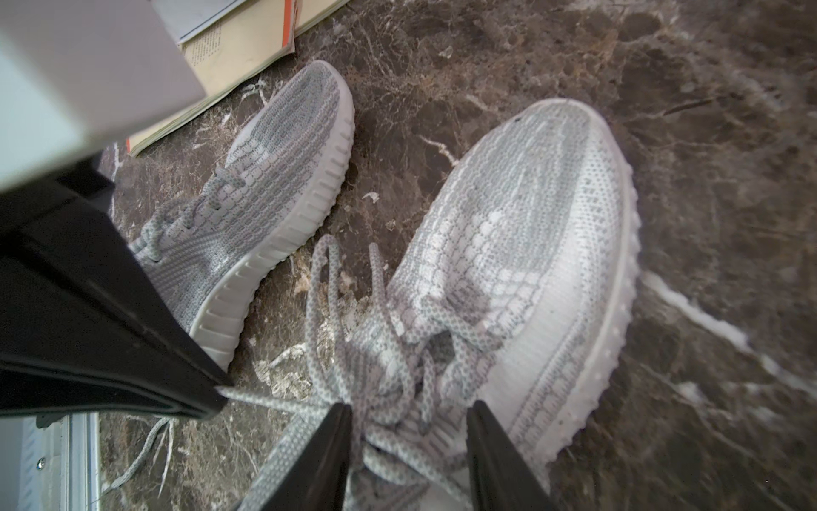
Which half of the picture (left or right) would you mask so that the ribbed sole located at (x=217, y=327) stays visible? right
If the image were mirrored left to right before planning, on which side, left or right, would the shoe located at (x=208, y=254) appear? right
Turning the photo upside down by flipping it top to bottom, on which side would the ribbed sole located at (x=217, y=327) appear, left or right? left
